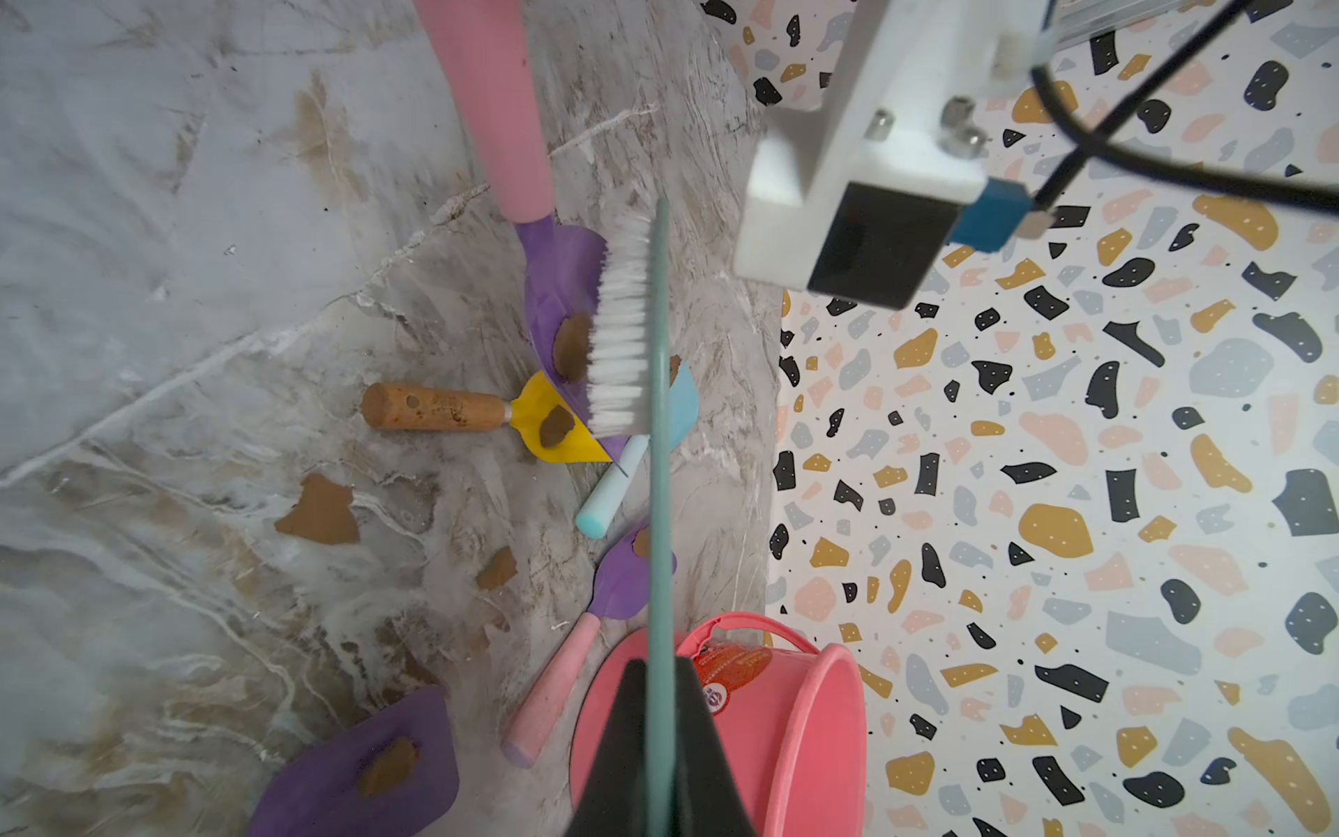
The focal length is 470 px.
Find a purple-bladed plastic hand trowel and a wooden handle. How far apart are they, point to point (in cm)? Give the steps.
Purple-bladed plastic hand trowel: pixel (621, 600), depth ≈ 40.8 cm
Wooden handle: pixel (397, 405), depth ≈ 23.7 cm
Gap across the image ≈ 18.3 cm
Depth gap = 40.8 - 23.7 = 17.1 cm
Total distance = sqrt(gap across the image^2 + depth gap^2) = sqrt(18.3^2 + 17.1^2) = 25.0 cm
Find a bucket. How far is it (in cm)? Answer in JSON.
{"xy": [783, 699], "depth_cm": 30.6}
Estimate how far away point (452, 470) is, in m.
0.294
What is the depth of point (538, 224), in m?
0.145
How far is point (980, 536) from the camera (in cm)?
57.5
